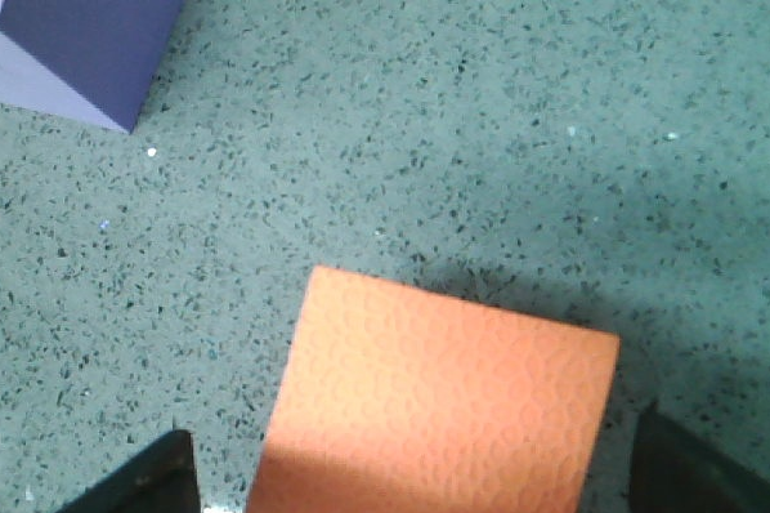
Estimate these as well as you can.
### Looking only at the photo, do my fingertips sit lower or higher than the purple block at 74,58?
Lower.

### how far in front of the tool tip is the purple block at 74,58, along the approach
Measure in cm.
Approx. 8.9 centimeters.

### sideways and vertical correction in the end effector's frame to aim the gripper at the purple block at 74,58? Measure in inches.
Left by 3.7 inches, up by 2.7 inches.

